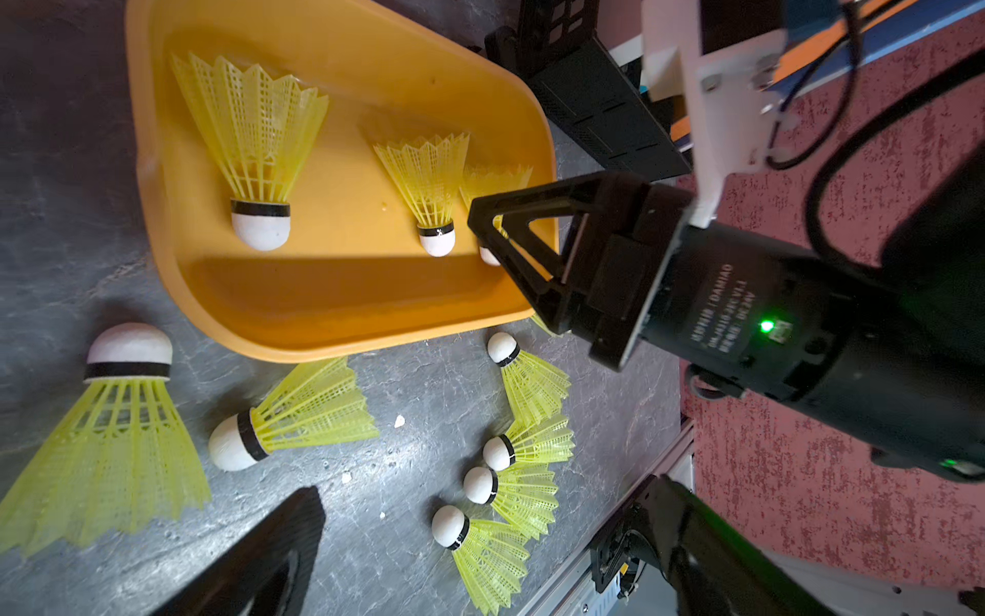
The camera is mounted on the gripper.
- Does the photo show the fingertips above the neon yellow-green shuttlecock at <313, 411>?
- No.
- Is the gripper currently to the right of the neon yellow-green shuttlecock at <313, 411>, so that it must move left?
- yes
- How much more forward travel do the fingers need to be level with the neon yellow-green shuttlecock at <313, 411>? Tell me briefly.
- 0.076 m from the fingertips.
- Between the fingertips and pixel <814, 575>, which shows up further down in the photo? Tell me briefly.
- In the photo, pixel <814, 575> appears further down.
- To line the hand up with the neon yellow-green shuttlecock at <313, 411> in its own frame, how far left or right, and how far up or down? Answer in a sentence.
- It's 0.091 m to the left and 0.040 m down in the gripper's frame.
